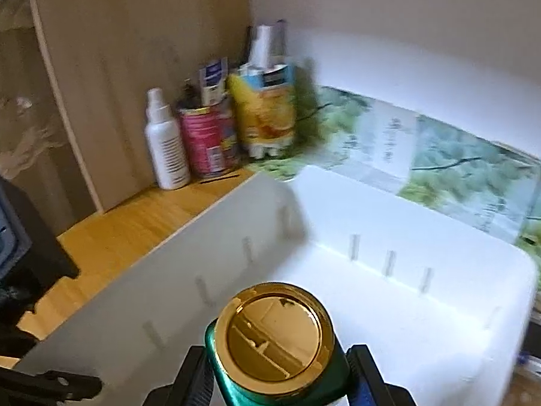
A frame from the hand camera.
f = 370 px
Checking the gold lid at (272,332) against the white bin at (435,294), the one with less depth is the gold lid.
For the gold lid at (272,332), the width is 31 mm.
